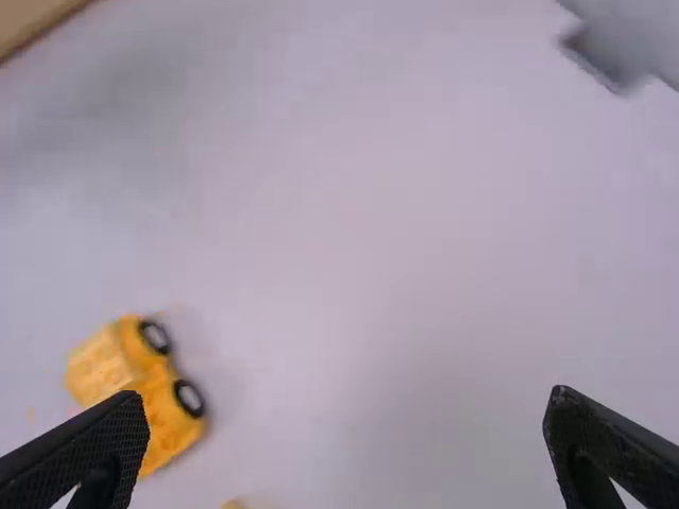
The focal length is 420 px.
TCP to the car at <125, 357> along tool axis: 13 centimetres
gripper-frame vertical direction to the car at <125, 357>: down
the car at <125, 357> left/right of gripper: left
